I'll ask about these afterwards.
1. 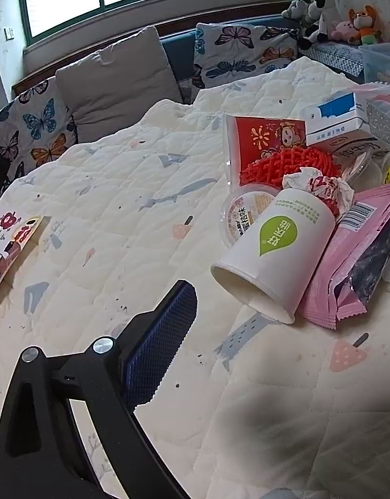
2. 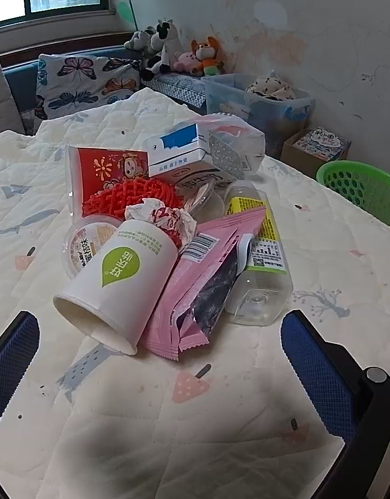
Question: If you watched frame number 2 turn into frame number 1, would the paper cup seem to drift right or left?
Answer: right

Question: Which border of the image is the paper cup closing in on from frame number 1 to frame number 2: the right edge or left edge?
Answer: left edge

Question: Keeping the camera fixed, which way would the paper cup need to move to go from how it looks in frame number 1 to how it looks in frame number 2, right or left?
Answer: left

